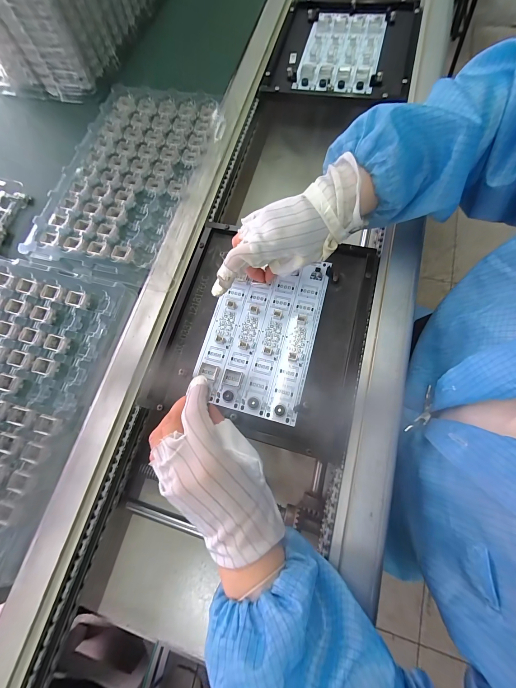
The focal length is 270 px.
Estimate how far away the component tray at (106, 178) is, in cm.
40.3
